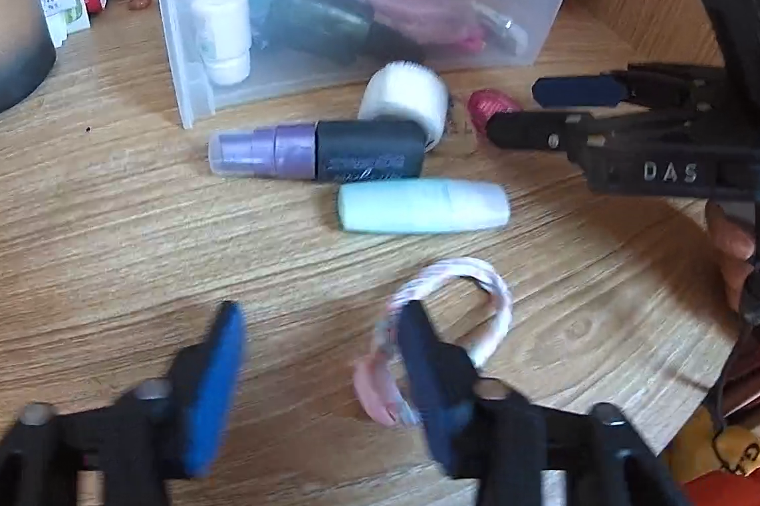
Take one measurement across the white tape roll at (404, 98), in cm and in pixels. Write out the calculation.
Actual size ~ 3.7 cm
Opposite edges: (368, 82), (446, 117)
Size in the image = sqrt((446 - 368)**2 + (117 - 82)**2) = 85 px
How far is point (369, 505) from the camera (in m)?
0.099
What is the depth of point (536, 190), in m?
0.183
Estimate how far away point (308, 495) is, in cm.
10.1
